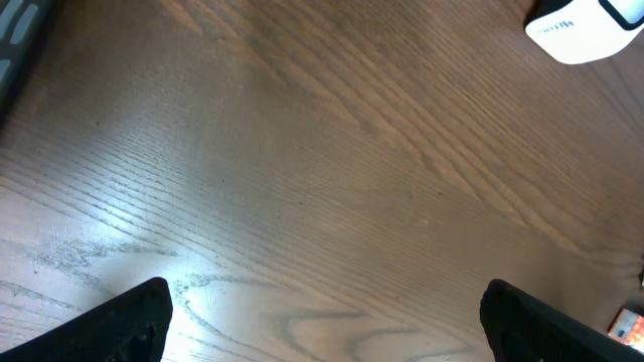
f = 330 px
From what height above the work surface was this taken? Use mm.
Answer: 299 millimetres
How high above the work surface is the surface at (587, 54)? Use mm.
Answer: 33 millimetres
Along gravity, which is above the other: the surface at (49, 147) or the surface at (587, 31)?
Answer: the surface at (587, 31)
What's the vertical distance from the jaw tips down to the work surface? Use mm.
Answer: 219 millimetres
